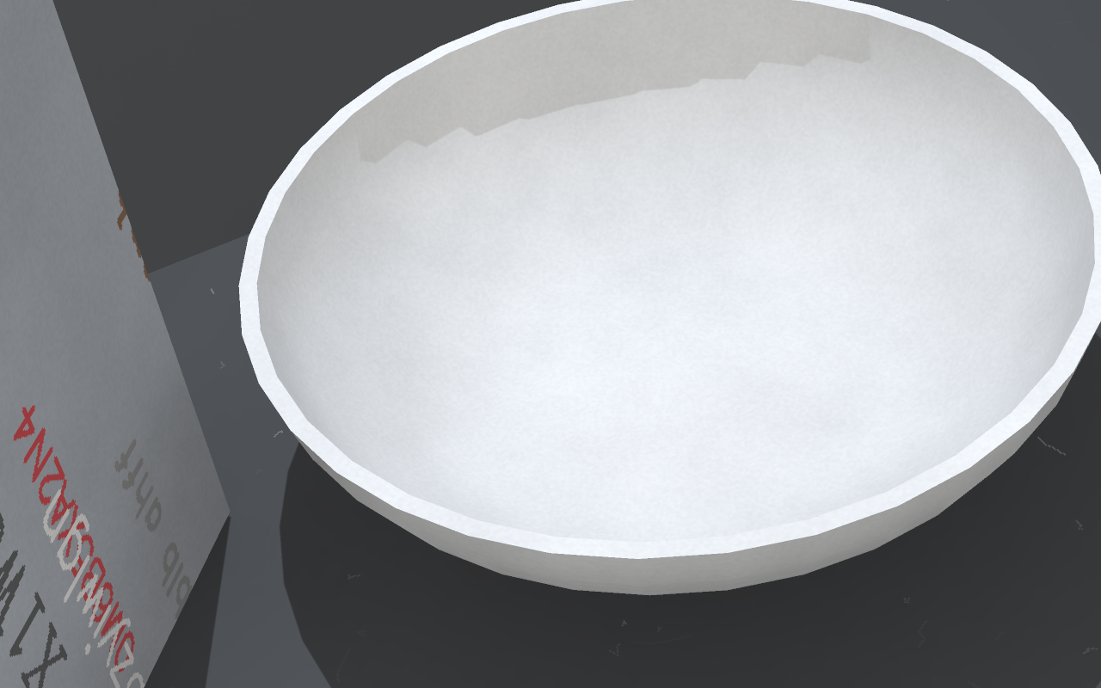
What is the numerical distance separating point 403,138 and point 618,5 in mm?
48

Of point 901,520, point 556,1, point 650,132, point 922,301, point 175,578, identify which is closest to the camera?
point 901,520

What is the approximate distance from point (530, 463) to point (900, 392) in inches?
2.52

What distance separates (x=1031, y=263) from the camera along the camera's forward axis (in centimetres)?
31.8

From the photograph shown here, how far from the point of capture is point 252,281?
31.2cm

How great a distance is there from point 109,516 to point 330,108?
0.499 meters

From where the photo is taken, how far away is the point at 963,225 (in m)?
0.335

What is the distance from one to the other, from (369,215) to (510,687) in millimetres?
97

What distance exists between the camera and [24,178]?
25.3 centimetres

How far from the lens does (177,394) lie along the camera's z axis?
0.303 metres

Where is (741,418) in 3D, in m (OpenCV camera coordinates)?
(0.033, 0.013, 0.324)

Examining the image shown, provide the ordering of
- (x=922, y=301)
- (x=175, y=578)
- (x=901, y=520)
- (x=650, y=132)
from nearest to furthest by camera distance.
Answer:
(x=901, y=520), (x=175, y=578), (x=922, y=301), (x=650, y=132)

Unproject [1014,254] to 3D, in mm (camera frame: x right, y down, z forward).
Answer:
(79, -15, 323)

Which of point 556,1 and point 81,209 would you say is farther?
point 556,1

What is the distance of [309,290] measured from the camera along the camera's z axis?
32.9 centimetres

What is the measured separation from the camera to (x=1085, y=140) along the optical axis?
37.3 cm

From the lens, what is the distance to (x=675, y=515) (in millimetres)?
309

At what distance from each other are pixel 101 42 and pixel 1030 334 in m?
0.478

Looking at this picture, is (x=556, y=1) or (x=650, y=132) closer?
(x=650, y=132)

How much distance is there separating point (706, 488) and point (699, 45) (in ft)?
0.311

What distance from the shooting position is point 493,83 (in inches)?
14.18

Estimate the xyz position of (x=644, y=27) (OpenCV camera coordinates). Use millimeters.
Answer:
(18, -60, 362)

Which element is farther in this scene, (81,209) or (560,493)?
(560,493)
